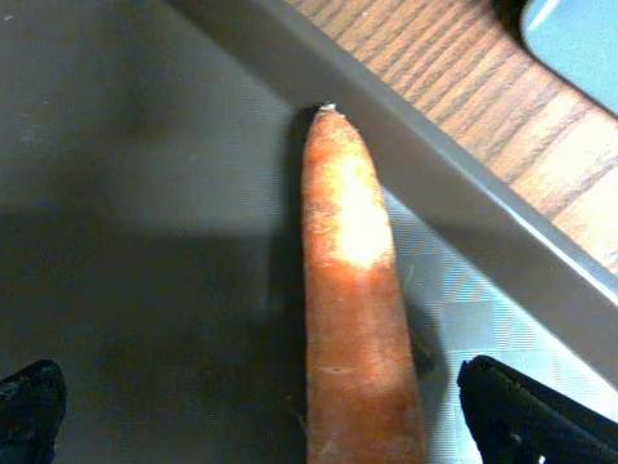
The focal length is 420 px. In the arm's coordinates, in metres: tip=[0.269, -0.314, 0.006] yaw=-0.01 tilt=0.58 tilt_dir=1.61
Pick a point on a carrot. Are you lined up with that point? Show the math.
Carrot: pixel (365, 418)
Where the gripper would land: (260, 369)
Offset right in the image ≈ 0.021 m
Offset up in the image ≈ -0.003 m
Image right, in the arm's axes = (cos(yaw), sin(yaw)) = (cos(-0.01), sin(-0.01)) = (1.000, -0.010)
Image up, in the arm's axes = (-sin(yaw), cos(yaw)) = (0.010, 1.000)
Move = offset right * image right + offset up * image up = 0.021 * (1.000, -0.010) + (-0.003) * (0.010, 1.000) = (0.021, -0.003) m
Target = tip + move = (0.269, -0.314) + (0.021, -0.003) = (0.290, -0.317) m
Distance to move = sqrt(0.021^2 + (-0.003)^2) = 0.021 m
Lined up (within 0.02 m)? 0.021 >= 0.02, so no
